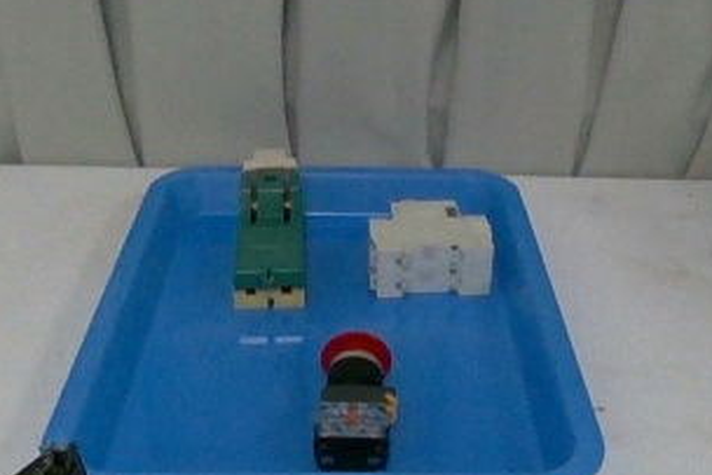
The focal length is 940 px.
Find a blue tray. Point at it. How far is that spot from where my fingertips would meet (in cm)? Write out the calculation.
Where the fingertips would meet: pixel (448, 458), depth ≈ 10.2 cm
Blue tray: pixel (188, 398), depth ≈ 51.0 cm
Forward = object depth - fingertip depth = 51.0 - 10.2 = 40.8 cm
Right of the fingertips ≈ -10.6 cm
Down from the fingertips ≈ 5.4 cm
Straight-line distance = √(forward² + right² + down²) = √(40.8² + (-10.6)² + 5.4²) = 42.5 cm
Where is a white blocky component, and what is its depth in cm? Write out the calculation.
Pixel: (427, 249)
Edges: (371, 249), (493, 249)
Apparent size = 493 - 371 = 122 px
True size ≈ 7.7 cm
Distance = focal length · true size / apparent size = 940 · 7.7 / 122 = 59.3 cm
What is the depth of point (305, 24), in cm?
66.1
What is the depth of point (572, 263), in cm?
64.1
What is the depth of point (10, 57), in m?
0.675
